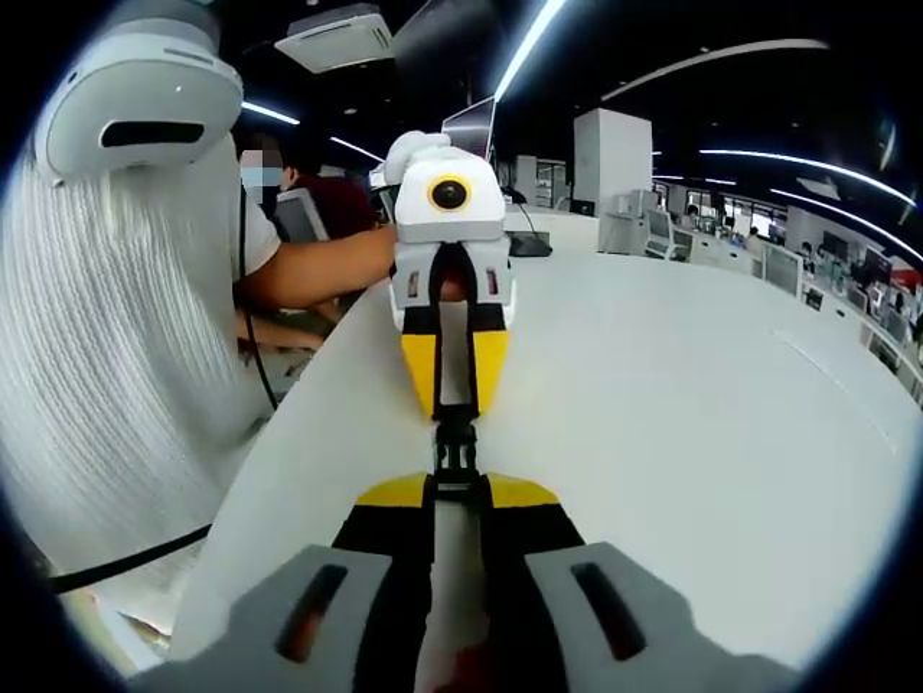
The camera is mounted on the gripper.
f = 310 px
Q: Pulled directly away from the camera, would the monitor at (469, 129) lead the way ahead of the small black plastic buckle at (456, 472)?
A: yes
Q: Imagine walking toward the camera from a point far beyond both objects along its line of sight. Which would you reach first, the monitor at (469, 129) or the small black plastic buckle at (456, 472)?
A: the monitor
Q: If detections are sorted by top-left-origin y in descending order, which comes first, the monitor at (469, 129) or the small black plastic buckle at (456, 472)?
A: the small black plastic buckle
